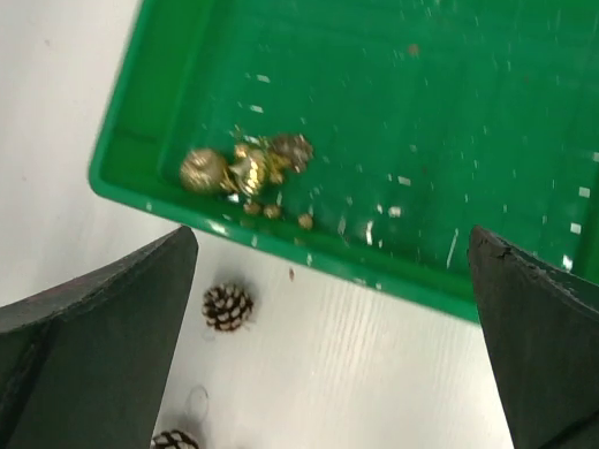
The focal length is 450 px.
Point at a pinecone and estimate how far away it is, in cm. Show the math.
Location: (227, 304)
Endpoints: (203, 307), (251, 307)
Size in the image = 251 - 203 = 48 px
Actual size ≈ 3.5 cm
Distance from the camera = focal length × actual size / size in the image = 450 × 3.5 / 48 = 32.8 cm
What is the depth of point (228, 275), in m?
0.363
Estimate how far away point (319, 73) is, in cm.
36.1
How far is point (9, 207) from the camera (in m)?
0.420
